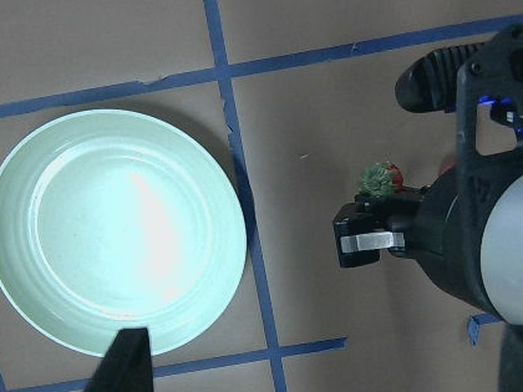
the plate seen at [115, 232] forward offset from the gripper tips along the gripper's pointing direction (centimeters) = 29.3
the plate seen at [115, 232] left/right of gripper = left
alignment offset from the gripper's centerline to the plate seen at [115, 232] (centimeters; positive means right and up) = -15.0, -4.8
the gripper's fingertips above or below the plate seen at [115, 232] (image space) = below
